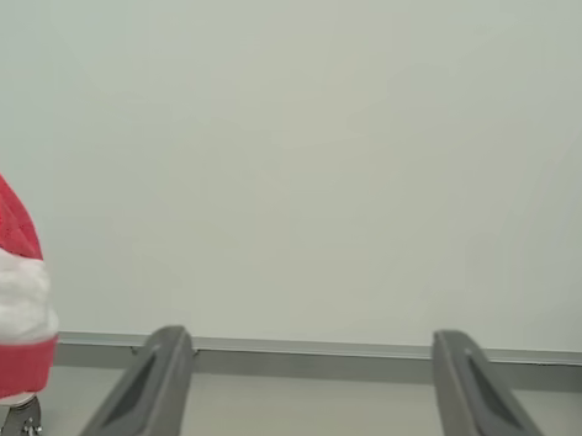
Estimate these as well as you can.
From the camera, how far is the point at [143, 84]? Measure in centimeters. Reply in plain English.
Roughly 65.3 cm from the viewpoint.
What's the 3D distance the point at [303, 17] to the point at [406, 20]? Measure in centimeters. Reply in plain English.
Around 9.5 cm, point to point.
How far is the point at [423, 218] from me, looking through this camera? Measure in centimeters. Reply in plain English.
Close to 66.7 cm.
Is distance camera to the point at [397, 83] smaller than 35 cm? Reply YES or NO.
NO
Say the depth of the point at [37, 74]. Measure in centimeters. Reply in plain English.
It's roughly 66.8 cm from the lens.
what is distance of the point at [303, 17] to the camera
Measure in centimeters. Reply in plain English.
It's roughly 59.9 cm from the lens.
The point at [397, 83] to the point at [423, 218], how far? Measure in centimeters. Reply in plain English.
It's about 14.9 cm.
